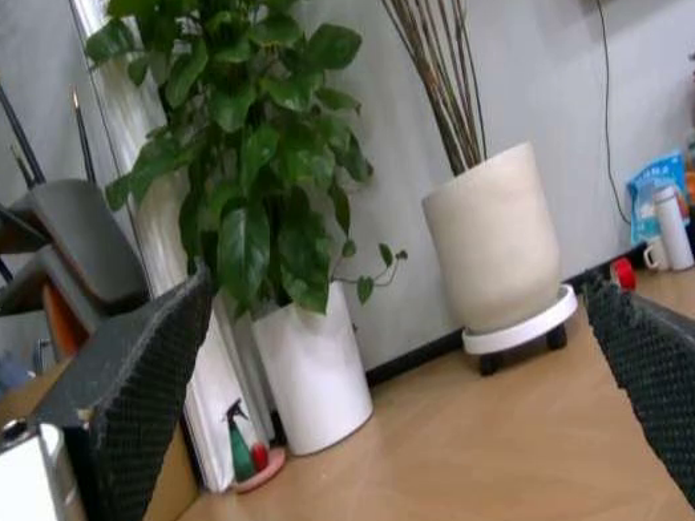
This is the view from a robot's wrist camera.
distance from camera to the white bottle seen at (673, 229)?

The depth is 1.47 m.

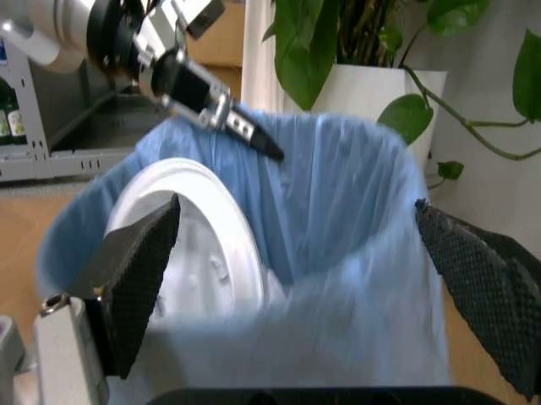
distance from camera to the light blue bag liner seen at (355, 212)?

The depth is 0.26 m.

